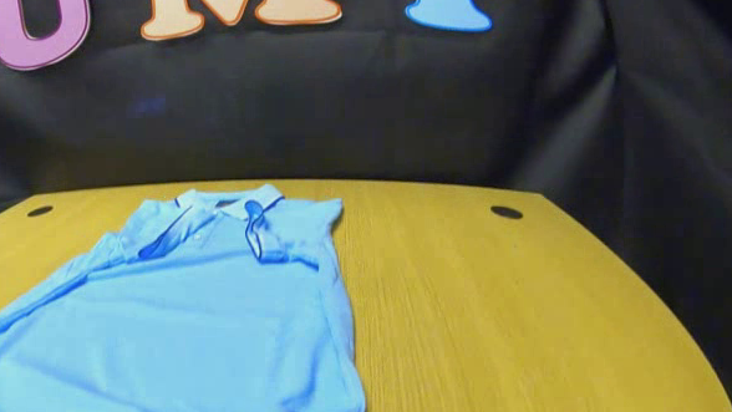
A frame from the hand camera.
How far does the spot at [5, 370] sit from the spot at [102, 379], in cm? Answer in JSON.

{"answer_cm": 9.2}

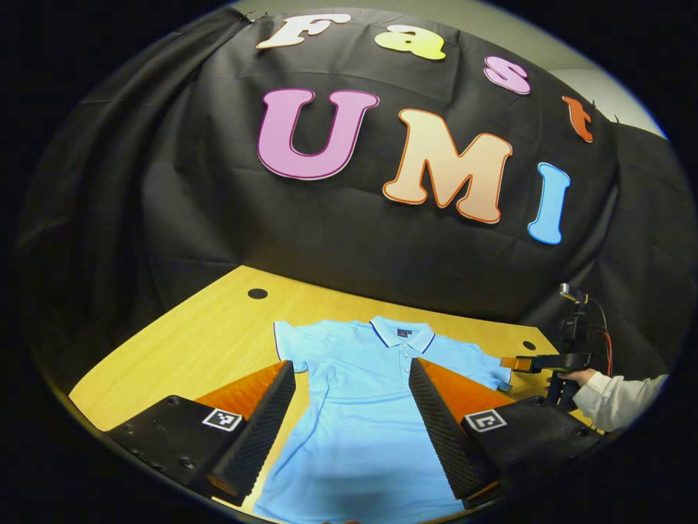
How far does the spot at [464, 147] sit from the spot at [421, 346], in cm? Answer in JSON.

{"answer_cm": 56.1}

